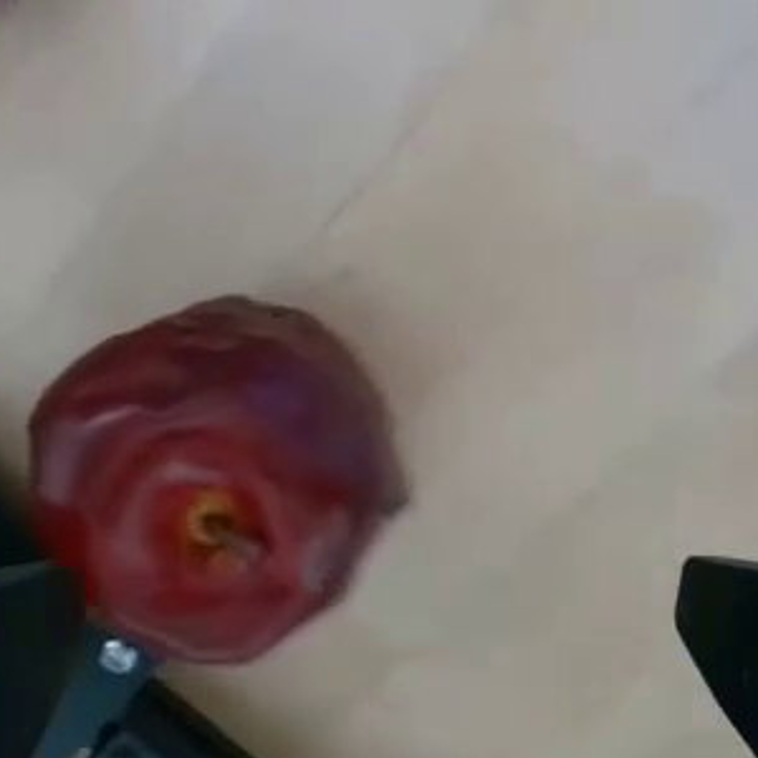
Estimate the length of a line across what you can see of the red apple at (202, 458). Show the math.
Real span ≈ 6.6 cm
Opposite edges: (113, 336), (314, 612)
Apparent span = √((314 − 113)² + (612 − 336)²) = 341 px
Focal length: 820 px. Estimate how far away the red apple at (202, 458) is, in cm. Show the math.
Depth = focal length × real span / apparent span = 820 × 6.6 / 341 = 15.9 cm
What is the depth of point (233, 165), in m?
0.20
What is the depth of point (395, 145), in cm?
19.7
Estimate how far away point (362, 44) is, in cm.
19.1
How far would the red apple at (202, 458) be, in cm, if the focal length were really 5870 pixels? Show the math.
Depth = focal length × real span / apparent span = 5870 × 6.6 / 341 = 113.6 cm
